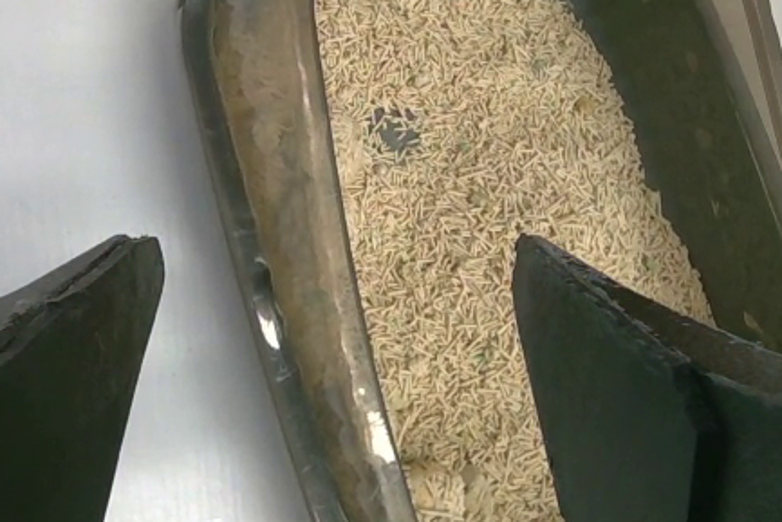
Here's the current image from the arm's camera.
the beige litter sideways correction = Right by 0.074 meters.
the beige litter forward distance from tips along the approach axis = 0.156 meters.
